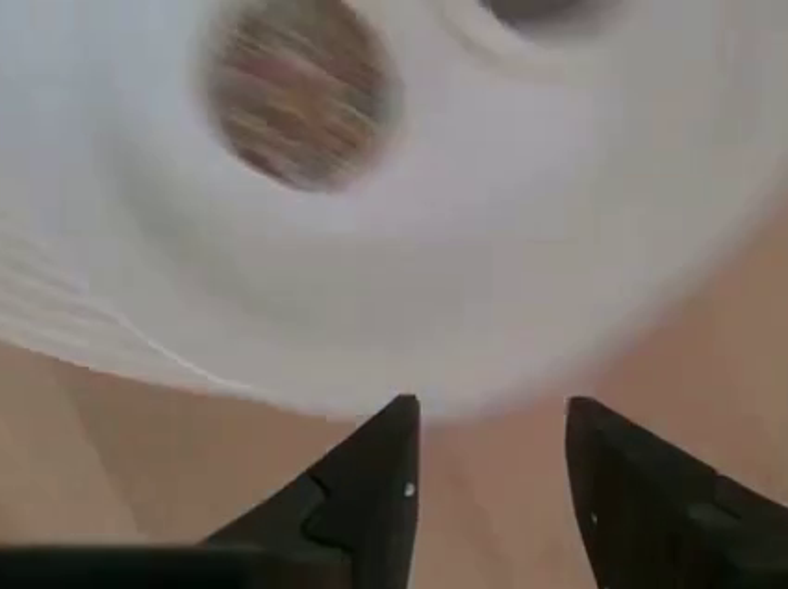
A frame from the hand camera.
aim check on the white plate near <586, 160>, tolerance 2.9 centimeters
no
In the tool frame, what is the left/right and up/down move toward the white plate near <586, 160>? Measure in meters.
right by 0.031 meters; up by 0.040 meters
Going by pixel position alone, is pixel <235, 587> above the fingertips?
no
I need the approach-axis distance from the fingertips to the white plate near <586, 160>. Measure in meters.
0.084 meters
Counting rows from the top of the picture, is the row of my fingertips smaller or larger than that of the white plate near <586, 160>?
larger
